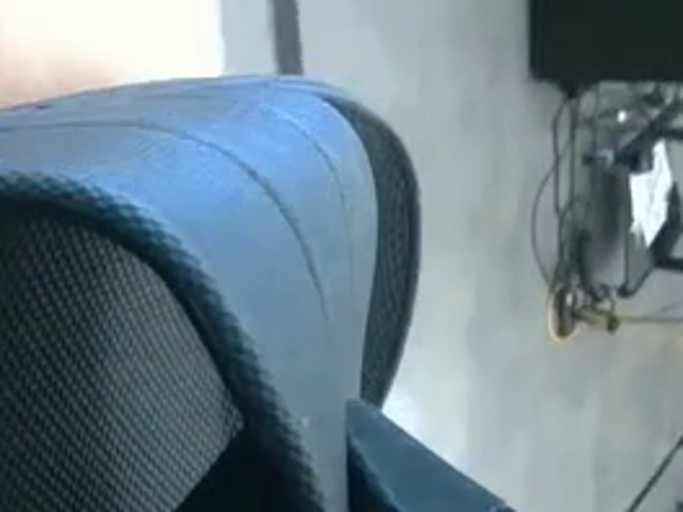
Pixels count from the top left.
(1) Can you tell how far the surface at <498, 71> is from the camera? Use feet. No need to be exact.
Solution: Approximately 8 ft
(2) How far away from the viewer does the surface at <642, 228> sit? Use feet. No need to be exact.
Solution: Approximately 10 ft
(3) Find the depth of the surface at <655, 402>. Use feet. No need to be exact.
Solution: Approximately 13 ft
